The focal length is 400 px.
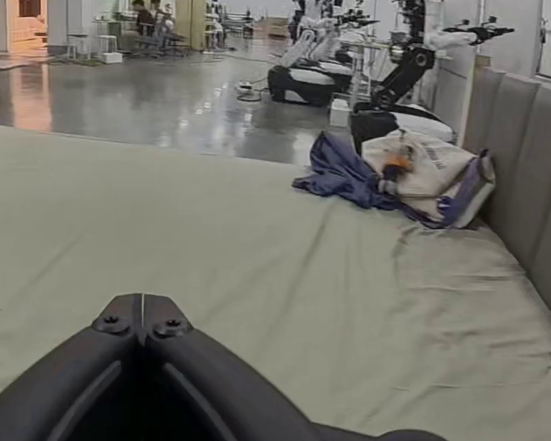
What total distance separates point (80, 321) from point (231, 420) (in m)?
0.48

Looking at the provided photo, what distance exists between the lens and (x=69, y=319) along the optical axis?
47.4 cm

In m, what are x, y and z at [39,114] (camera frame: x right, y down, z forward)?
(-2.015, -0.889, 2.894)

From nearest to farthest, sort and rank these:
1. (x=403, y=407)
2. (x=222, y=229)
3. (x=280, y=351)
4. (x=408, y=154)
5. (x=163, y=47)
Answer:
(x=403, y=407)
(x=280, y=351)
(x=222, y=229)
(x=408, y=154)
(x=163, y=47)

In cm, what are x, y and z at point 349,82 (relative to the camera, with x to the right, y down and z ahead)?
(98.1, -162.8, 470.4)

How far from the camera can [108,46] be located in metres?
5.78

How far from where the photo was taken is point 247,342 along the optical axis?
20.40 inches

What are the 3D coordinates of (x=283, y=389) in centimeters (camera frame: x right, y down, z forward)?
(2.0, 20.2, 46.0)

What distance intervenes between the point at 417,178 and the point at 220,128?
2393 mm

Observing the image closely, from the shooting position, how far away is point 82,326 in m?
0.47

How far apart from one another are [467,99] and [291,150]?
182.6 centimetres

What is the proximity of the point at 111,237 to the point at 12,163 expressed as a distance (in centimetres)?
47.1

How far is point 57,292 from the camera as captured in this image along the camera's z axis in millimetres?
510

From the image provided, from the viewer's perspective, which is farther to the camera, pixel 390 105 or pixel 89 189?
pixel 390 105

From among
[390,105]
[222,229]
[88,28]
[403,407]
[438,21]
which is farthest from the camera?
[88,28]

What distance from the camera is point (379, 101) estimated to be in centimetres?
261.2

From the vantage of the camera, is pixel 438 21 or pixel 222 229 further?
pixel 438 21

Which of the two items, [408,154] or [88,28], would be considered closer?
[408,154]

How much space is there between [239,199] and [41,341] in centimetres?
55.8

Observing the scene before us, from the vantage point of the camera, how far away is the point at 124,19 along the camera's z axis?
6.11m

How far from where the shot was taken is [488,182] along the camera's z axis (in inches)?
35.24

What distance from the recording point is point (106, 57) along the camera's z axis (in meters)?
5.61

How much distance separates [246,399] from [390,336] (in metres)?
0.53
